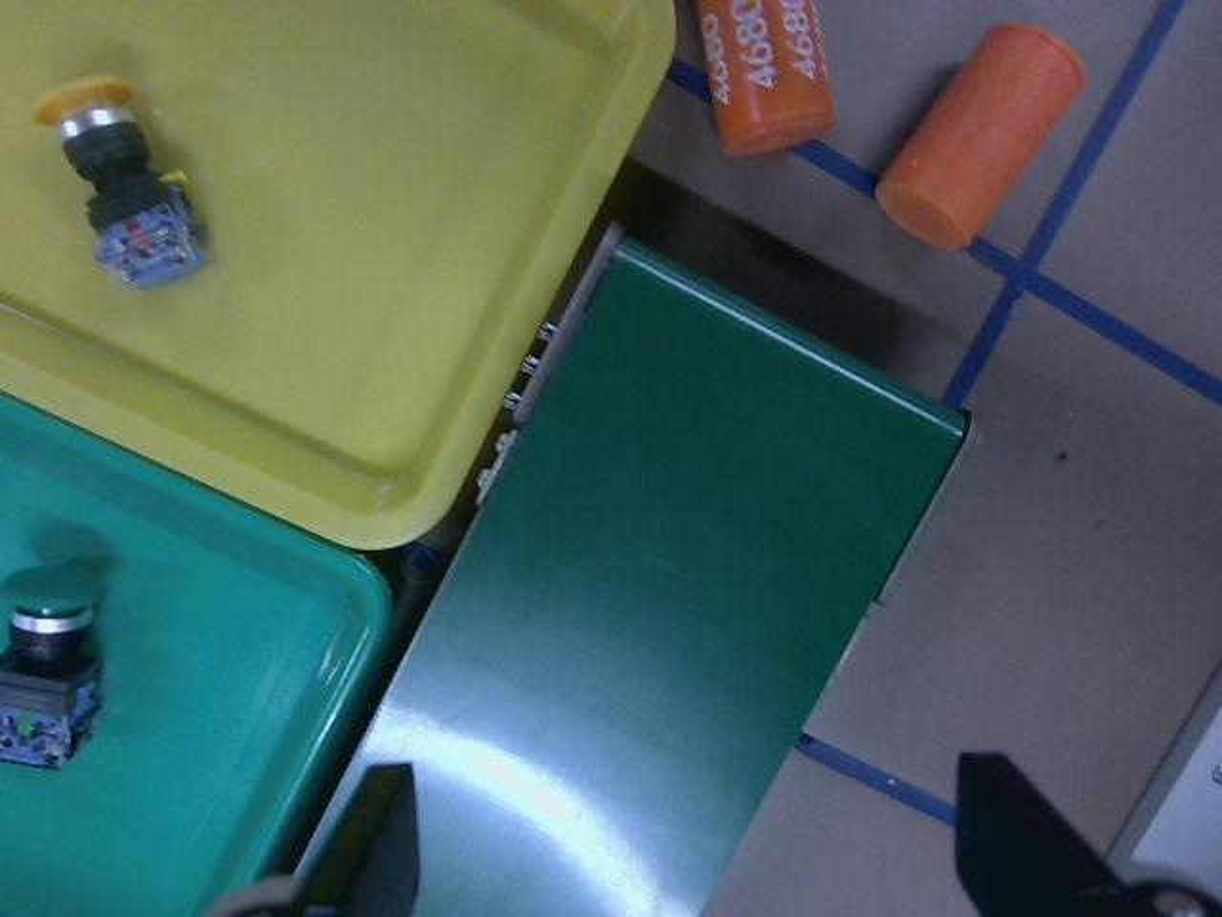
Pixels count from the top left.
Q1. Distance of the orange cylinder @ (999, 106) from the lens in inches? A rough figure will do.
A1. 14 inches

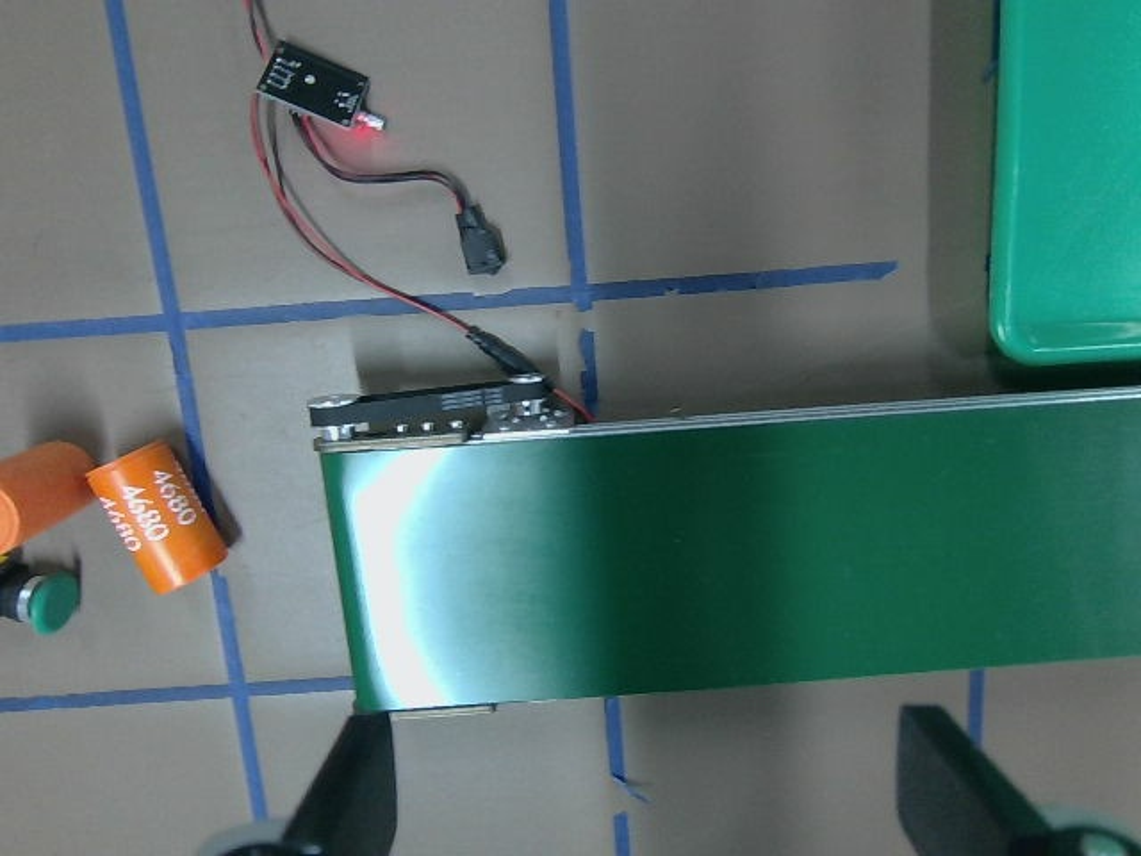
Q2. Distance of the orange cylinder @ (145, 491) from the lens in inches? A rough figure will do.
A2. 18 inches

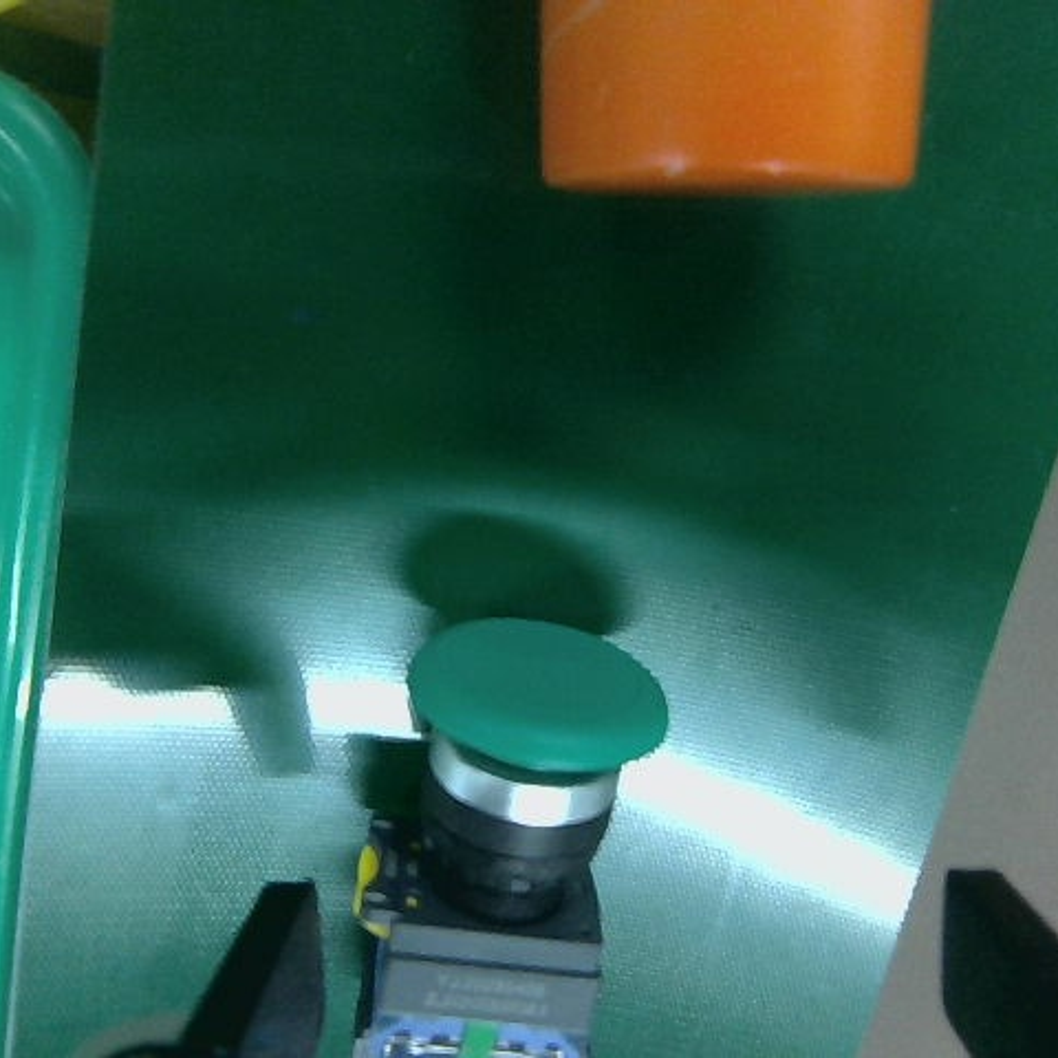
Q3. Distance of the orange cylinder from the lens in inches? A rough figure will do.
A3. 4 inches

